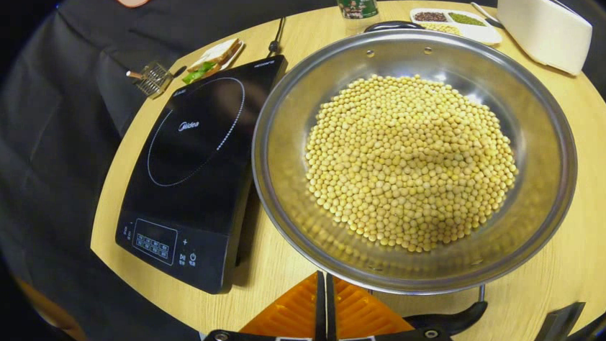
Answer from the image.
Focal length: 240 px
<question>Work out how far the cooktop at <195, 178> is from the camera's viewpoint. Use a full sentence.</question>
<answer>The z-distance from the camera to the cooktop at <195, 178> is 25.0 cm.</answer>
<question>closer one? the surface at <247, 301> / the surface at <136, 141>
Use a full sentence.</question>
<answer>Between the surface at <136, 141> and the surface at <247, 301>, the nearer to the camera turns out to be the surface at <247, 301>.</answer>
